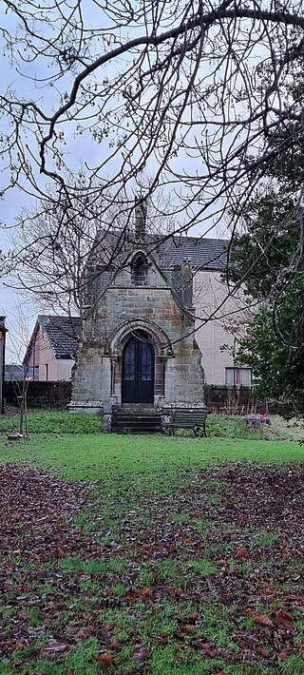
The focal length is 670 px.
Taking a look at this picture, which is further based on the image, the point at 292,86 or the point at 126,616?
the point at 292,86

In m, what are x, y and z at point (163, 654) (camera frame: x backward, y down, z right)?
(-4.36, 2.08, 0.08)

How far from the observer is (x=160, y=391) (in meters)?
24.8

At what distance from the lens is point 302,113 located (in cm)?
518

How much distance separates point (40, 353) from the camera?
4350 cm

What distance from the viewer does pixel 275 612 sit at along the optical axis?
5141 mm

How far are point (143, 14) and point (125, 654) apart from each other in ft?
14.8

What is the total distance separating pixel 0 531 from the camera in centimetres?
783

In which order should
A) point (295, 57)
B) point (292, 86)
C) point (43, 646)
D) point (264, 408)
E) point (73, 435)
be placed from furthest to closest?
point (264, 408), point (73, 435), point (292, 86), point (295, 57), point (43, 646)

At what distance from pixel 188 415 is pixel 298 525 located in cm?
1491

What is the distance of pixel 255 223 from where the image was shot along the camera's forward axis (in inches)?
257

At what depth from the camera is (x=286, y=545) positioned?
7.19 metres

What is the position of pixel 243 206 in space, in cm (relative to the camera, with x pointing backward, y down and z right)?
(-568, -112, 78)

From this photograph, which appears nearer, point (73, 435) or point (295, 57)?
point (295, 57)

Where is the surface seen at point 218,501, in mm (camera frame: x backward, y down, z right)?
(-9586, 2362, 952)

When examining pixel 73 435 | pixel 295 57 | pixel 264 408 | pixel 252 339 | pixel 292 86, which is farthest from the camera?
pixel 264 408

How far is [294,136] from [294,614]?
12.3 ft

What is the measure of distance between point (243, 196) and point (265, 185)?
12.1 feet

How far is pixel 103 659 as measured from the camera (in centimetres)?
427

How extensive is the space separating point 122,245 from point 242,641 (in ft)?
10.9

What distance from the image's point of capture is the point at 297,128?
5902mm

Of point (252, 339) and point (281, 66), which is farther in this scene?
point (252, 339)

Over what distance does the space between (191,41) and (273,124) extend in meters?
1.10
